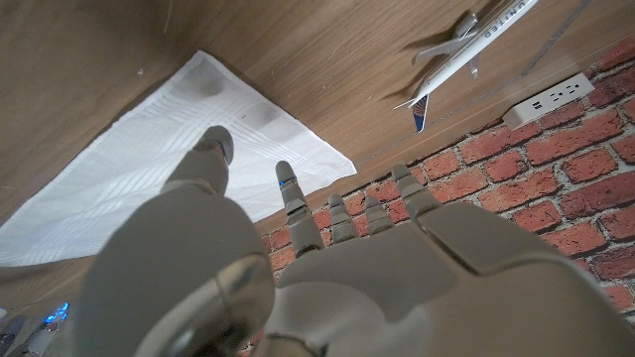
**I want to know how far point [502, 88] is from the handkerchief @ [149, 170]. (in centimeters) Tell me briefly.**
It's about 55.4 cm.

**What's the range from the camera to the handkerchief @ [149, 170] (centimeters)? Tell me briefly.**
Roughly 21.4 cm.

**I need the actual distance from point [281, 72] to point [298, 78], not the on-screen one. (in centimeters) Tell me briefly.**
Roughly 1.7 cm.

